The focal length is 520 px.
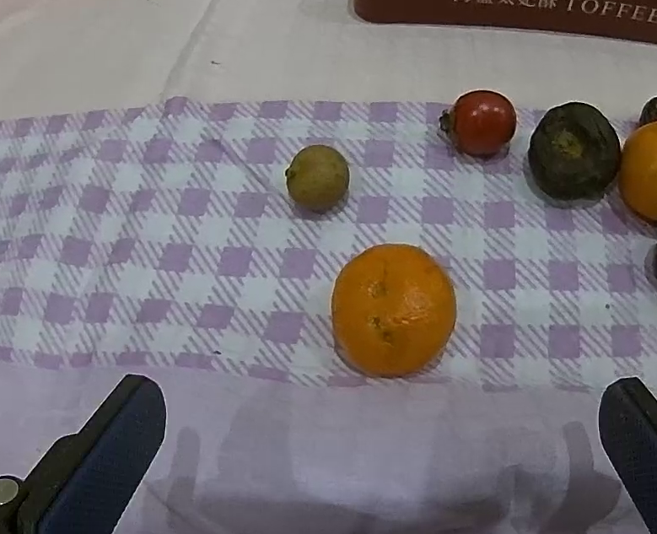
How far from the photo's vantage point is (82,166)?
0.759ft

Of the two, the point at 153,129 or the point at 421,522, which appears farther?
the point at 153,129

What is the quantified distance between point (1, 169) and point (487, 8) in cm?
27.9

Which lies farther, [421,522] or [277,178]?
[277,178]

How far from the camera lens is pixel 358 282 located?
0.161m

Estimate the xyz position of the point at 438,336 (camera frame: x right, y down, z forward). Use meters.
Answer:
(0.034, 0.022, 0.159)

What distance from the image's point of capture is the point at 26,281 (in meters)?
0.207

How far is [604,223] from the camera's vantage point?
0.194 meters

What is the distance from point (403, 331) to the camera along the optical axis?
15.5 centimetres

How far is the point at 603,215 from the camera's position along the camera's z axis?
0.196 metres

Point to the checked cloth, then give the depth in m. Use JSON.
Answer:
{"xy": [42, 248], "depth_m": 0.213}

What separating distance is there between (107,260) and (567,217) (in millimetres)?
193

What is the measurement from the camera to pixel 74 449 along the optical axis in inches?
3.21

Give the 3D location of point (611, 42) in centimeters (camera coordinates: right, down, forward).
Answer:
(15.8, -12.5, 24.1)

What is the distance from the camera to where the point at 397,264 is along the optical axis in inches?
6.36

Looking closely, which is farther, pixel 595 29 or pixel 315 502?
pixel 595 29

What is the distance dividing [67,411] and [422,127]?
191 mm

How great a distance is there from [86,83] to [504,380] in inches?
10.39
